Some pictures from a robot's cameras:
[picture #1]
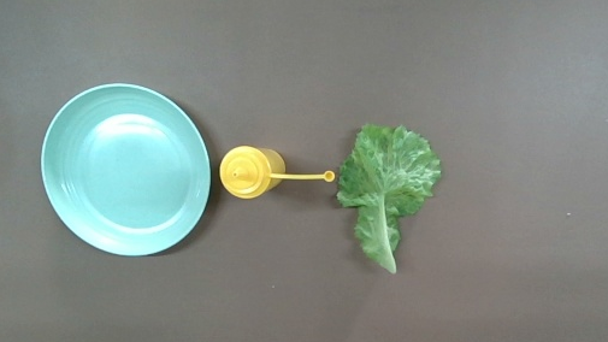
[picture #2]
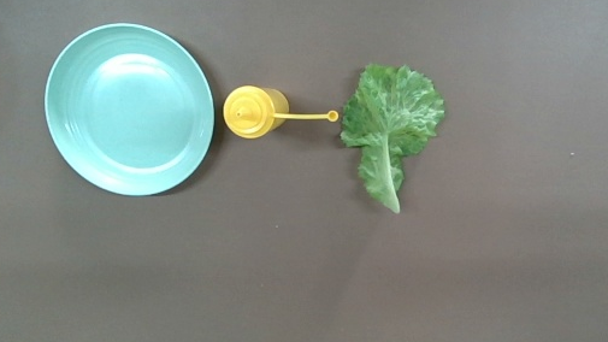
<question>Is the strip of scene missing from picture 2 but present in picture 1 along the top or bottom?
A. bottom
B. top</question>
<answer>B</answer>
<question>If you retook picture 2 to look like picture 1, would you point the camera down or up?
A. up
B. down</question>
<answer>A</answer>
